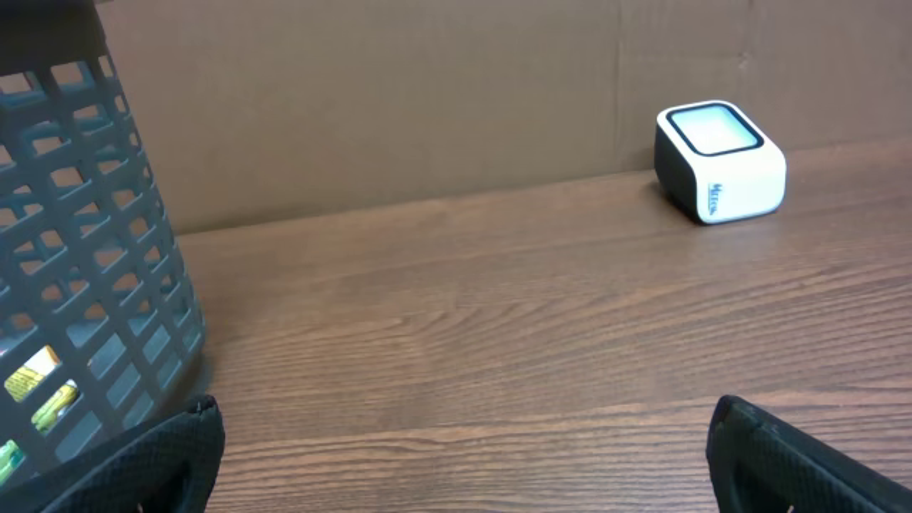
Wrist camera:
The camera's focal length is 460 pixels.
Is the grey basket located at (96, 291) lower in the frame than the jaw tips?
No
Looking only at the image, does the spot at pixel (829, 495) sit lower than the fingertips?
Yes
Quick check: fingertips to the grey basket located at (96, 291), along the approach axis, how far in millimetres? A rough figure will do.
146 mm
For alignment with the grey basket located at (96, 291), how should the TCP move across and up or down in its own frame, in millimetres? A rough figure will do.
Left 198 mm, down 55 mm
